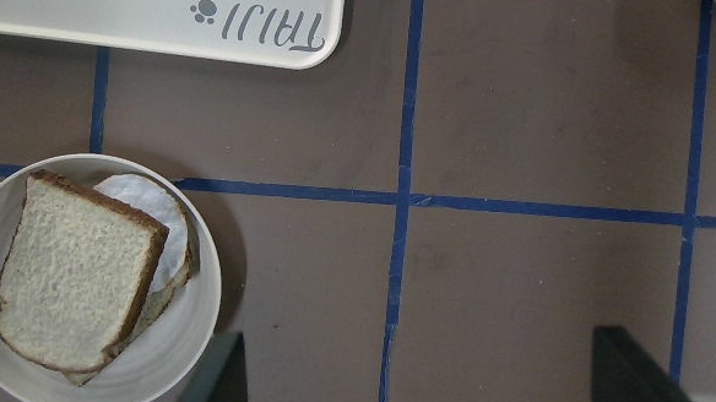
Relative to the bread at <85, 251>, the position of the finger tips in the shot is lower.
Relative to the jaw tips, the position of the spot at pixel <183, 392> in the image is lower.
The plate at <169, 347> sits 34.9 cm from the gripper's fingertips.
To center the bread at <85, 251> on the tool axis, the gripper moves 21.9 cm to the left and 5.2 cm down.
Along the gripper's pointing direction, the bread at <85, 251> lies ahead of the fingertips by 24.3 cm.
